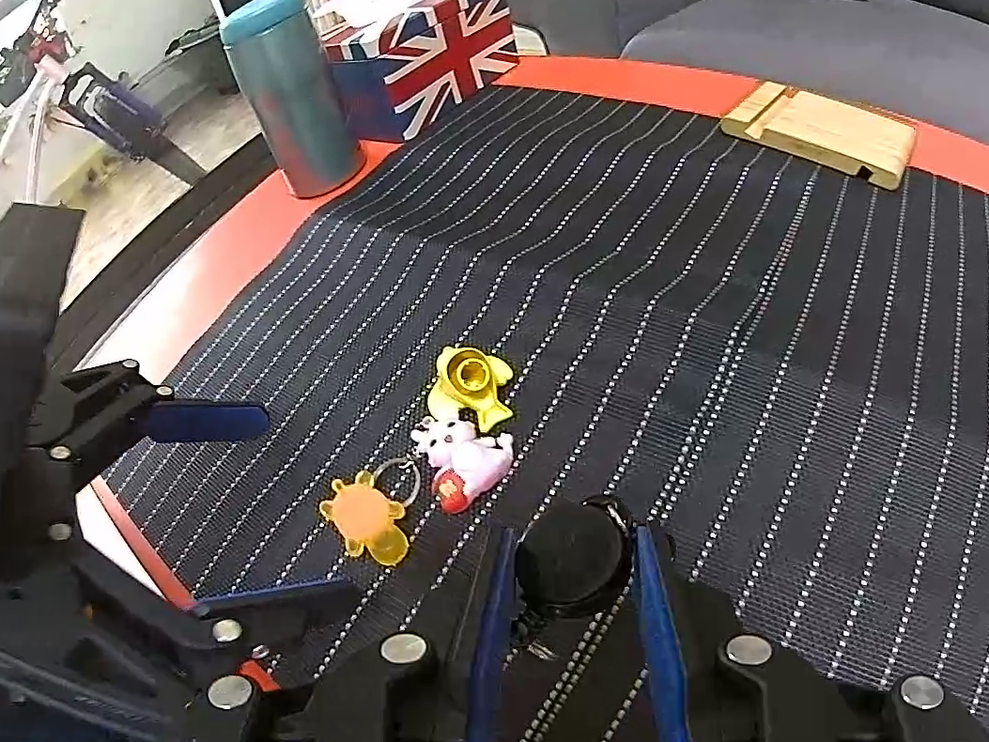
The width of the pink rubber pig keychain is 3.3 cm.
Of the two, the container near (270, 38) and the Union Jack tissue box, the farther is the Union Jack tissue box.
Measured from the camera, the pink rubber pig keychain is 22.0 cm away.
